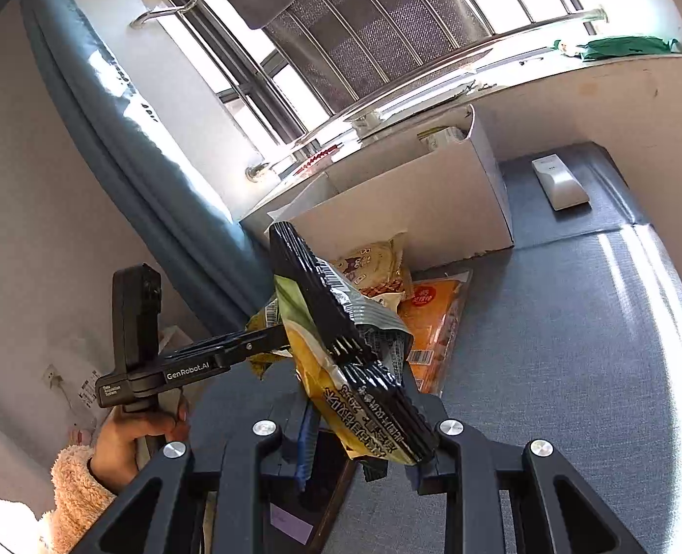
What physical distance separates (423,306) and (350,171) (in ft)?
1.071

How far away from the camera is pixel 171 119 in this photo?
744mm

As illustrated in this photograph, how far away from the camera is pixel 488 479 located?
50mm

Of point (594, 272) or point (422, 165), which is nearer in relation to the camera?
point (594, 272)

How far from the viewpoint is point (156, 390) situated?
0.589 ft

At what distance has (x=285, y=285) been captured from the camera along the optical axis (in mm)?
95

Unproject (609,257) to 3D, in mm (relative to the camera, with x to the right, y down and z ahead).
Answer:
(224, -21, 179)

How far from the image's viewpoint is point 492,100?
0.374 metres

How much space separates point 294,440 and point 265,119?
120.5 centimetres

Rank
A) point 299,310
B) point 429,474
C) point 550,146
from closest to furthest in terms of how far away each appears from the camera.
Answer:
point 429,474
point 299,310
point 550,146

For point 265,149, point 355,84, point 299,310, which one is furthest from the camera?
point 265,149

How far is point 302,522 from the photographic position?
15.9 centimetres

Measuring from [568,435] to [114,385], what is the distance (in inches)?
12.20

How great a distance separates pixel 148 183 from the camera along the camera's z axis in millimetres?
664

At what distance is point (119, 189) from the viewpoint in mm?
671

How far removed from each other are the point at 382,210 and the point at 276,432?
264 mm

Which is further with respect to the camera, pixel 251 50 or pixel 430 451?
pixel 251 50

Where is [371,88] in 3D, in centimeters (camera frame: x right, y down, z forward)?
(9.4, -62.5, 85.4)

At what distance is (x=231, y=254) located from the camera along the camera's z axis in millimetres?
784

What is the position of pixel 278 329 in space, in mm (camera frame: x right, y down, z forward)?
(-54, 45, 251)

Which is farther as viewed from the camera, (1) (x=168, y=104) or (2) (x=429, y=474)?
(1) (x=168, y=104)

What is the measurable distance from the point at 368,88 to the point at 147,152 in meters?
0.699

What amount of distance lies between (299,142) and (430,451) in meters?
1.171
